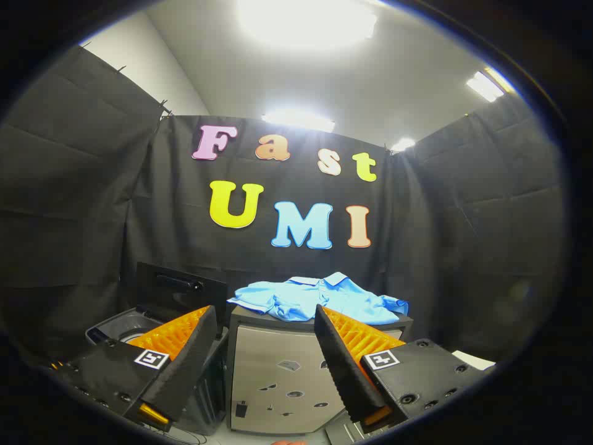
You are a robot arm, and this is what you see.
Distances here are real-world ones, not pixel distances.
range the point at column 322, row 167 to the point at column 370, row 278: 887 millimeters.
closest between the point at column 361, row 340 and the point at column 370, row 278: The point at column 361, row 340.
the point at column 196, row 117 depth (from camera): 1110 millimeters.
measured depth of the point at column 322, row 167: 1274 millimeters.
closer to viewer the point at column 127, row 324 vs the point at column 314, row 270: The point at column 127, row 324.
